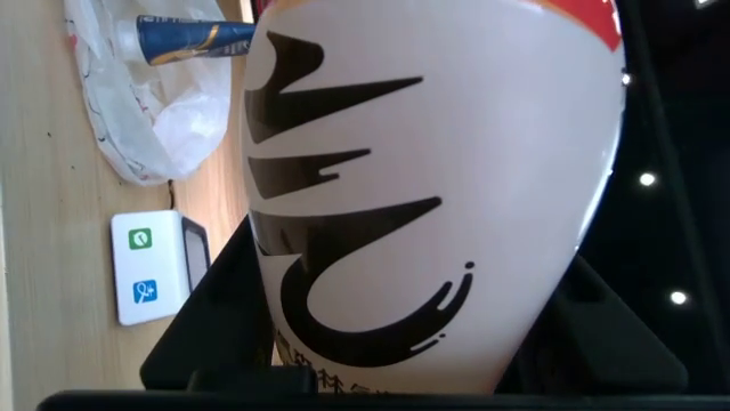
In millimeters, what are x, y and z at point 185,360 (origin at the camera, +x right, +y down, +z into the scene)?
(-32, 28, 68)

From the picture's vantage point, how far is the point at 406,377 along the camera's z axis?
74 millimetres

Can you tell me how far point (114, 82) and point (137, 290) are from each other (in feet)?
0.567

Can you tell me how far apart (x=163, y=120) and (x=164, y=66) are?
0.070m

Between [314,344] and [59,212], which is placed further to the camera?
[59,212]

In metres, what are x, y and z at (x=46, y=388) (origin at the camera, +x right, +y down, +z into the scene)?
(-0.173, 0.099, 0.205)

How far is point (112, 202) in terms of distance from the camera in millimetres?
342

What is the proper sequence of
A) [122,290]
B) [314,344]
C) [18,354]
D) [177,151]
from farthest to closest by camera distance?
[177,151]
[122,290]
[18,354]
[314,344]

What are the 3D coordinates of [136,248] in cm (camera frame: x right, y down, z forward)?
(-19.4, 3.5, 32.1)

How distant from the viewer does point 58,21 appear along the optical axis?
27.6 cm

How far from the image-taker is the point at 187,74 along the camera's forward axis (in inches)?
20.45

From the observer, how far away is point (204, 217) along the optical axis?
678 mm

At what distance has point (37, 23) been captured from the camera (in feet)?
0.803

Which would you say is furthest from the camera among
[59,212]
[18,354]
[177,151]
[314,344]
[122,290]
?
[177,151]

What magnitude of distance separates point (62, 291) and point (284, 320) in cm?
23.4

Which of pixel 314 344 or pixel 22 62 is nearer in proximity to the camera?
pixel 314 344

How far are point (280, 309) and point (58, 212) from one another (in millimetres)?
244

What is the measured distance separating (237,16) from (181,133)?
0.305m

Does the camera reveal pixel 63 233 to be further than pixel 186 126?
No

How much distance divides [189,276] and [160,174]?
5.30 inches

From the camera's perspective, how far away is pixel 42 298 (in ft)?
0.697

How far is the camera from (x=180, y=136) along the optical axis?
511 millimetres

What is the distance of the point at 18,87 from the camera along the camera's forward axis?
21.4 centimetres
